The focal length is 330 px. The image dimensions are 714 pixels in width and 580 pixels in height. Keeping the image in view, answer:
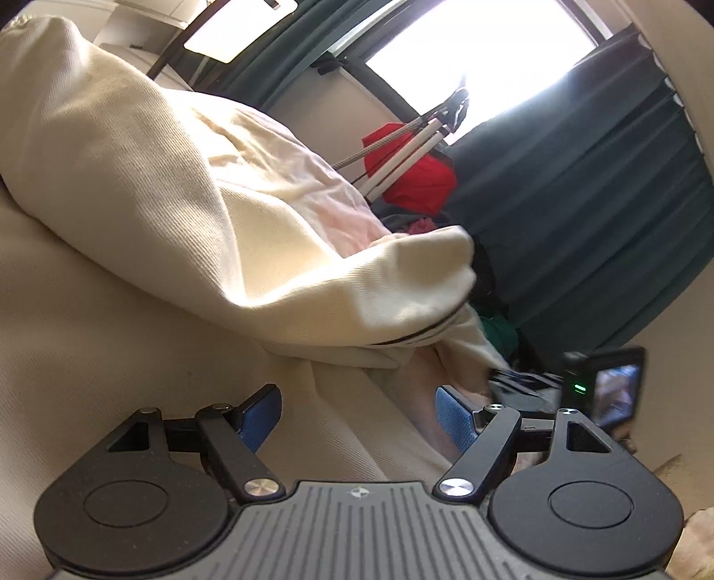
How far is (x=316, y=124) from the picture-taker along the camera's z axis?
1.44 metres

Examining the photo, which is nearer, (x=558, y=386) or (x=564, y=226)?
(x=558, y=386)

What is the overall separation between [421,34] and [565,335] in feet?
6.12

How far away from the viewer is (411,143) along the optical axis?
3.155 feet

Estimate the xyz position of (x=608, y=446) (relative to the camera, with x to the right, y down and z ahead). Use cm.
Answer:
(6.8, 3.7, 6.5)

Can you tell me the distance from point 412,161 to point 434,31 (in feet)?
2.93

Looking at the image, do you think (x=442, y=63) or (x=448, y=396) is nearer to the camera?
(x=448, y=396)

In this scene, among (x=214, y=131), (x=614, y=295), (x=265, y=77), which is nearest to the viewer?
(x=214, y=131)

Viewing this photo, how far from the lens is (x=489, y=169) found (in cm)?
137.0

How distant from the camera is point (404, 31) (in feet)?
4.09

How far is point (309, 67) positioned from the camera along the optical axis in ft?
4.29

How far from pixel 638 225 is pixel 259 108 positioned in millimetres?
2101

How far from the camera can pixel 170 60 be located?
715mm

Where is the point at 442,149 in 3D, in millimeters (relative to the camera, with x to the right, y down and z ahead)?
(317, -611, 1145)

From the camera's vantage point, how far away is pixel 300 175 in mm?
392

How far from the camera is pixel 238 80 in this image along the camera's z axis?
4.078ft

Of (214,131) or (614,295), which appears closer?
(214,131)

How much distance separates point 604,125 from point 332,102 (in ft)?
4.59

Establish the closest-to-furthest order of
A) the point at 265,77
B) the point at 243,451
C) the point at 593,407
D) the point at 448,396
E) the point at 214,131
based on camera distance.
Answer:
the point at 243,451, the point at 448,396, the point at 593,407, the point at 214,131, the point at 265,77

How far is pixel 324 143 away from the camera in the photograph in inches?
58.32

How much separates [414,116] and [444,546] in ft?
5.50

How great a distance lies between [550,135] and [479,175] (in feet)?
1.45

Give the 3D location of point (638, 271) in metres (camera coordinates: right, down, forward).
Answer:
(1.663, -0.225, 1.453)
